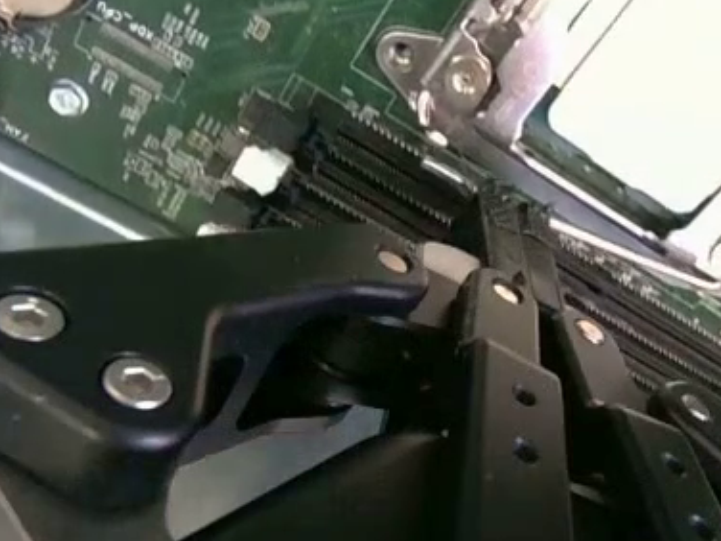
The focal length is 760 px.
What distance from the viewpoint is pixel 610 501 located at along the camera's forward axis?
0.089 meters

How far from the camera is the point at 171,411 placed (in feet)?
0.235

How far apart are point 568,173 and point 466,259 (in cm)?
3.9

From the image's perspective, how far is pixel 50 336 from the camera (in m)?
0.074

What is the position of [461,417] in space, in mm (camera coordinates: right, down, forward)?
(11, 17, 86)

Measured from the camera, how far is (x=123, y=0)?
151mm

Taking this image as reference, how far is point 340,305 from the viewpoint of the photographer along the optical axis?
101 millimetres

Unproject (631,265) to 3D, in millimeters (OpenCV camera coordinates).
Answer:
(61, -1, 167)

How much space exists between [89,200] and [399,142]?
69mm

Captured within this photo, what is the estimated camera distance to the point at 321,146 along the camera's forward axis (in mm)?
147

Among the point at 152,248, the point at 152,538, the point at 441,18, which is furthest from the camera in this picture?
the point at 441,18

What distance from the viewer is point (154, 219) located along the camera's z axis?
0.177m

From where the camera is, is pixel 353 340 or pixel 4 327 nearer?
pixel 4 327

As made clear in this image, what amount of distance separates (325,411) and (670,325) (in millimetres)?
102

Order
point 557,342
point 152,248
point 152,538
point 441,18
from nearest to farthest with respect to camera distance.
point 152,538, point 152,248, point 557,342, point 441,18

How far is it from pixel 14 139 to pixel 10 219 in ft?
0.072

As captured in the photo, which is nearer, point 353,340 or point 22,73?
point 353,340

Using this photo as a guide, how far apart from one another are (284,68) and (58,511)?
4.12 inches

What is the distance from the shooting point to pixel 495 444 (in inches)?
3.14

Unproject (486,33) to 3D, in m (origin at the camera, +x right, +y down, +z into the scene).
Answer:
(0.023, -0.044, 0.140)

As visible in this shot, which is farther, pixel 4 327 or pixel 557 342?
pixel 557 342

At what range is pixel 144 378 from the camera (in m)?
0.073
